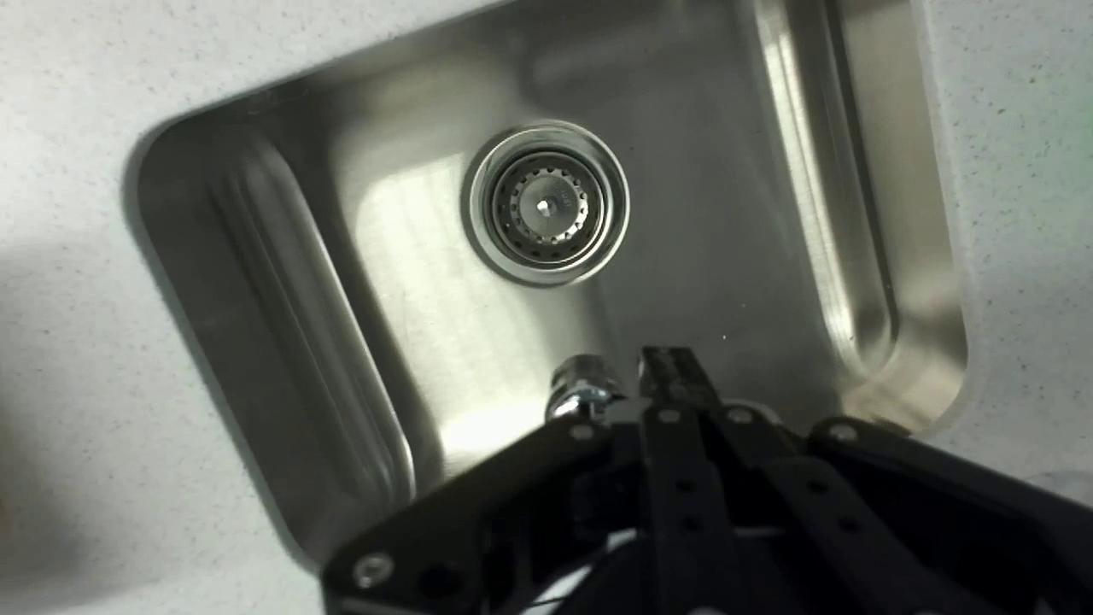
The width of the drain at pixel (548, 199) is 118mm.
The z-distance from the camera to the drain at pixel (548, 199) is 474mm.
